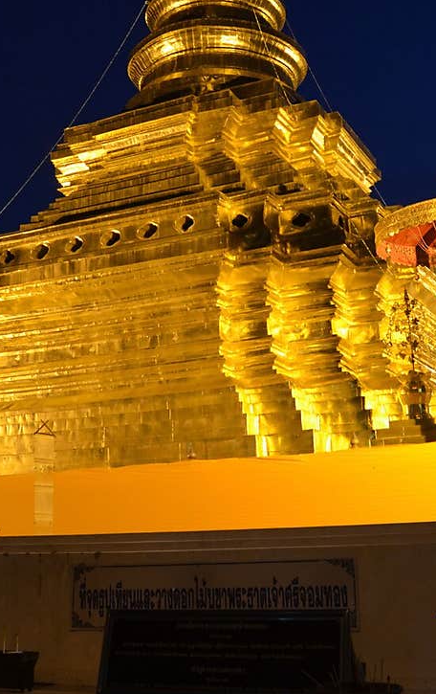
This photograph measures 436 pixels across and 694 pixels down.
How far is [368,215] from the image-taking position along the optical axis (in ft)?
51.9

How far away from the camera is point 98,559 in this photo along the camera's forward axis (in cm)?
812

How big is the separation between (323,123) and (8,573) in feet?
36.3

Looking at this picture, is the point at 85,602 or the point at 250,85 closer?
the point at 85,602

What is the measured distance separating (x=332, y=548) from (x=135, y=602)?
180cm

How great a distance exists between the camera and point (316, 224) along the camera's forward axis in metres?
14.5

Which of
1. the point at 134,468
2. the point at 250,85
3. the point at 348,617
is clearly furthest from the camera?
the point at 250,85

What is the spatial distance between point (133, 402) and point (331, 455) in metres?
3.92

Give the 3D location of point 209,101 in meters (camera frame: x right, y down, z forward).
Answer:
(-0.17, -4.79, 17.19)

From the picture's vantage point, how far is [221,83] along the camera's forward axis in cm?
1895

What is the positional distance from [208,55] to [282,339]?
866cm

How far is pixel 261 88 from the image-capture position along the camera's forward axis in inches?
685

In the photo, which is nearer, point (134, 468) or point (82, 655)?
point (82, 655)

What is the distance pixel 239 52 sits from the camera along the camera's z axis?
1991 centimetres

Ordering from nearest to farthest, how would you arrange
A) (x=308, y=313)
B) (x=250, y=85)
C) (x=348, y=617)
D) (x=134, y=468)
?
(x=348, y=617), (x=134, y=468), (x=308, y=313), (x=250, y=85)

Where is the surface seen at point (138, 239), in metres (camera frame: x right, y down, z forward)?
(-1.39, -1.87, 15.55)

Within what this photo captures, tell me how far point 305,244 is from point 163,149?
4436 mm

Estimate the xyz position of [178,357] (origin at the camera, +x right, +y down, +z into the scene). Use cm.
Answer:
(-61, 15, 1405)

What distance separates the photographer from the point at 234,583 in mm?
7626

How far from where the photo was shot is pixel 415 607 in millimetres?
6922

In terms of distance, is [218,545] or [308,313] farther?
[308,313]

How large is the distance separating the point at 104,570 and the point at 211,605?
1021 mm

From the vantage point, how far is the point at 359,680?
6956 mm
